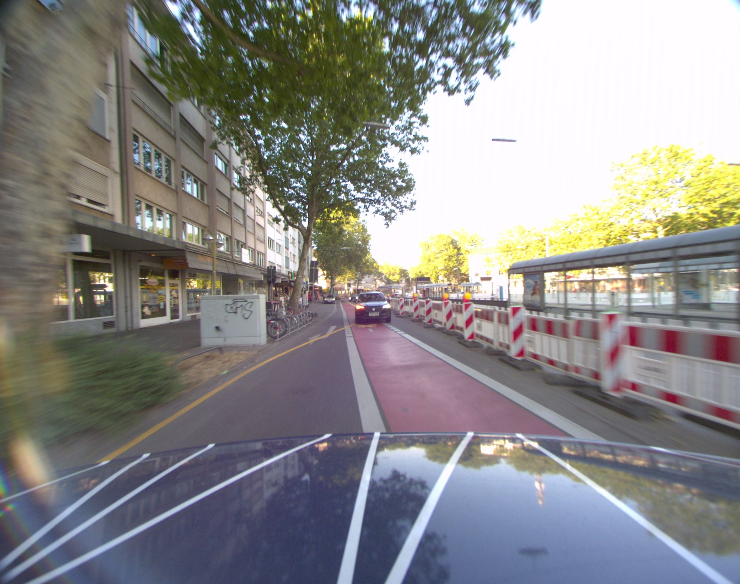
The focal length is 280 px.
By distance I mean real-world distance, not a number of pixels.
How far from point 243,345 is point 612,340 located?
324 inches

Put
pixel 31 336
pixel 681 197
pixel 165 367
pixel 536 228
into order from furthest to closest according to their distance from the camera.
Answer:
pixel 536 228
pixel 681 197
pixel 165 367
pixel 31 336

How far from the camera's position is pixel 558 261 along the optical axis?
12.5m

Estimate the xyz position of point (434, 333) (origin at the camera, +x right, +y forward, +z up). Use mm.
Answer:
(2486, 10451, -1586)

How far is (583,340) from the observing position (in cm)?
398

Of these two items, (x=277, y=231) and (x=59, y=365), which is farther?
(x=277, y=231)

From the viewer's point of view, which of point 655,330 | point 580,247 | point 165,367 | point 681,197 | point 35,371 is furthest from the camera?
point 580,247

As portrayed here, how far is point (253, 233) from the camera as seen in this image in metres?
27.0

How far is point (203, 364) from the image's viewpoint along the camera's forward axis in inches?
255

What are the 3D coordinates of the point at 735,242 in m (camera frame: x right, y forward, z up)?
(9.41, 6.82, 1.27)

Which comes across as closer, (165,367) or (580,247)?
(165,367)

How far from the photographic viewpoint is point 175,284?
14444mm

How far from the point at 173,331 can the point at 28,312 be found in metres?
10.6

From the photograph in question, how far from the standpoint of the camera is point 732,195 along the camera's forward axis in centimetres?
2456

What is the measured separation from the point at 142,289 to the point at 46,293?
11.1 meters

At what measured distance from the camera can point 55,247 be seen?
315 cm

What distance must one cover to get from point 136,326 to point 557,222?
63.6 m

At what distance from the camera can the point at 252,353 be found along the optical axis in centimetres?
781

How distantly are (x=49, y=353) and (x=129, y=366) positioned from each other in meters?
0.74

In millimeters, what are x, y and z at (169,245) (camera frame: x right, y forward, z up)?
(-7297, 10311, 1679)

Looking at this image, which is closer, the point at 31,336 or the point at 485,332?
the point at 31,336

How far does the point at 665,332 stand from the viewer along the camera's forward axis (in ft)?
27.3

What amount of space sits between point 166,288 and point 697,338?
20115mm
